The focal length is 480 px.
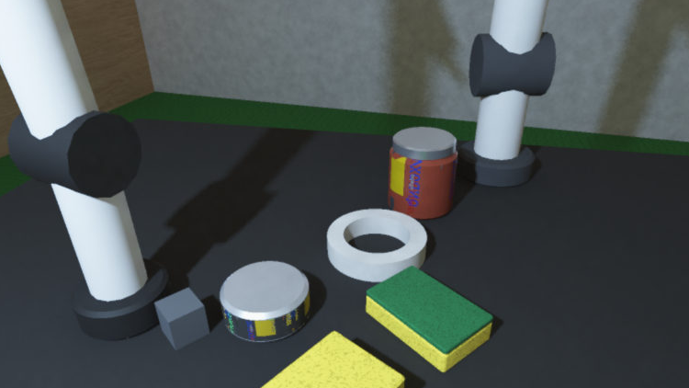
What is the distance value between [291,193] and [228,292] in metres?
0.264

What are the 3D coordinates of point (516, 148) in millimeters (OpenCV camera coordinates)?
(243, -64, 692)

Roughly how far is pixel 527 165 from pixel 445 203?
15.7cm

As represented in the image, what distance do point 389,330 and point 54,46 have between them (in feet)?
1.168

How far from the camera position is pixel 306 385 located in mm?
346

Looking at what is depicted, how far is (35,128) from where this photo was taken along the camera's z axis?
1.154 feet

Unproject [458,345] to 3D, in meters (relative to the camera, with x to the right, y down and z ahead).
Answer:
(0.095, 0.126, 0.399)

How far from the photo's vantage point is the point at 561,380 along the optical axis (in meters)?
0.397

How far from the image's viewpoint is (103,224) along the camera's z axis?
1.310ft

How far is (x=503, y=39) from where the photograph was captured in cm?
61.7

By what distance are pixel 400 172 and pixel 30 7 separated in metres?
0.407

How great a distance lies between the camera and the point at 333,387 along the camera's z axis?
0.345m

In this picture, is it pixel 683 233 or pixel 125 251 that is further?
pixel 683 233

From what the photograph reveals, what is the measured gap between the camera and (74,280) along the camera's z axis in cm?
51.5

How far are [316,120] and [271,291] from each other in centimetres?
254.8

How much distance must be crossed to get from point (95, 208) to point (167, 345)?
5.57 inches

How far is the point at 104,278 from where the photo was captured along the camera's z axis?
0.421 m

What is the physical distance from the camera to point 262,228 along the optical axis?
605 mm

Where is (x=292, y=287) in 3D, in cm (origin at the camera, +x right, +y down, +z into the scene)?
(-4.9, 8.8, 44.8)
